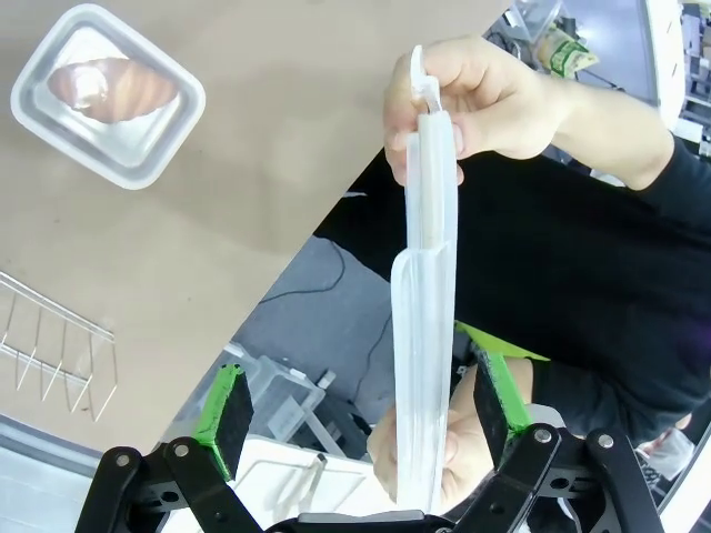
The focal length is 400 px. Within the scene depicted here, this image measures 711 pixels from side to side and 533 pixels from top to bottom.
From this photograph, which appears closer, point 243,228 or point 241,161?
point 241,161

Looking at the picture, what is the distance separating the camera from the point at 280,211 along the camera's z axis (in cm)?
54.4

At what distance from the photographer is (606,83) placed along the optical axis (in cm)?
186.6

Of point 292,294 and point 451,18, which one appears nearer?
point 451,18

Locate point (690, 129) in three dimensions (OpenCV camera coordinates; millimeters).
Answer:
(3098, -1342, 2630)

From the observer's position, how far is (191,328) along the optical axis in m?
0.53

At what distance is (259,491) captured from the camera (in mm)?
778

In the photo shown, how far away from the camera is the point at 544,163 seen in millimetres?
561

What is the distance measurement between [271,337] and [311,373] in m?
0.37

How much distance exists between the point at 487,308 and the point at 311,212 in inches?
11.36

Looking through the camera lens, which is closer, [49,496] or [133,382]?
[133,382]

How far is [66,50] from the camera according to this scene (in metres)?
0.30

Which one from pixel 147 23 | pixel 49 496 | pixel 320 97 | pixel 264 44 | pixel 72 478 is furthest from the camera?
pixel 72 478

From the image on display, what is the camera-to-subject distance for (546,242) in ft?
1.67

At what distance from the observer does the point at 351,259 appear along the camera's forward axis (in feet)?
6.28

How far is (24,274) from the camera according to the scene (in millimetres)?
364

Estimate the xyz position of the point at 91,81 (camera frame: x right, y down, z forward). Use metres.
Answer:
(-0.263, -0.192, 0.310)

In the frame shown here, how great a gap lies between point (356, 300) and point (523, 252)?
1.54 meters

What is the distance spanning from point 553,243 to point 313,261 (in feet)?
4.48

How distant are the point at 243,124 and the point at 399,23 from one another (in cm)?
28.1

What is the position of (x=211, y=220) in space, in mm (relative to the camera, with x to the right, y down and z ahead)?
(-183, -69, 491)

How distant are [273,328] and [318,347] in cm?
31.0

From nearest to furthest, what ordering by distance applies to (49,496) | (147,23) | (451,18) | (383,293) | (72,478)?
(147,23)
(451,18)
(49,496)
(72,478)
(383,293)
